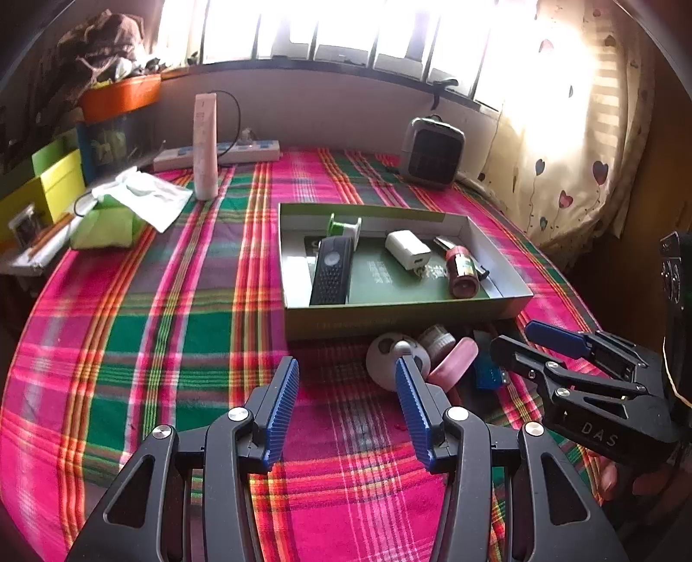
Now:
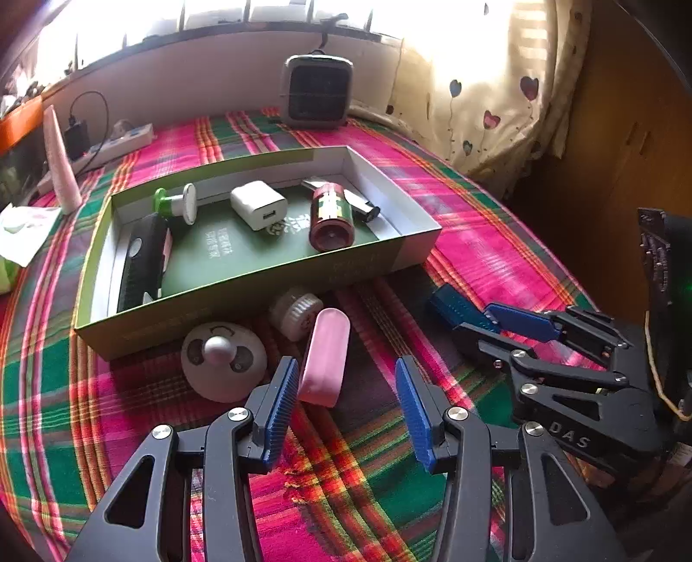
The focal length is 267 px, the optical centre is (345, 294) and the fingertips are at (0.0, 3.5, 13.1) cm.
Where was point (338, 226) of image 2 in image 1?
[471, 281]
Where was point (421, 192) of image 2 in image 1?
[512, 262]
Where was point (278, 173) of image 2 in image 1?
[415, 226]
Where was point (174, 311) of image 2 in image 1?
[361, 316]
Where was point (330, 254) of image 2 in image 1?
[466, 301]
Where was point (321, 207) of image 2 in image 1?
[457, 264]
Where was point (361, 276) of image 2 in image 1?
[480, 319]
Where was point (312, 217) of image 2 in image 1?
[449, 270]
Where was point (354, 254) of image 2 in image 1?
[480, 304]
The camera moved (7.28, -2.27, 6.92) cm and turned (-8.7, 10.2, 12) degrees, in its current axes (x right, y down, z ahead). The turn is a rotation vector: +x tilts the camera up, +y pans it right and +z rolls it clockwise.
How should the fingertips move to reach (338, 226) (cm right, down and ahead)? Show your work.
Match in image 1: (471, 281)
Lens distortion: too large to triangulate
Estimated depth ~ 17.3 cm
Right of the camera = (x - centre x) * depth / focal length = (338 - 345) * 17.3 / 267 = -0.5 cm
Down from the camera = (y - centre y) * depth / focal length = (226 - 294) * 17.3 / 267 = -4.4 cm
Offset = (right, down, depth) - fingertips = (-0.5, -4.4, 17.3) - (0.0, 3.5, 13.1) = (-0.5, -7.9, 4.2) cm
Between the fingers? no
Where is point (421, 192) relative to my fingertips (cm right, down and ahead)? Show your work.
Match in image 1: (512, 262)
Lens distortion: too large to triangulate
Estimated depth ~ 28.5 cm
Right of the camera ~ 8.8 cm
Down from the camera ~ -11.8 cm
Offset = (right, down, depth) - fingertips = (8.8, -11.8, 28.5) - (0.0, 3.5, 13.1) = (8.8, -15.3, 15.4) cm
Between the fingers? no
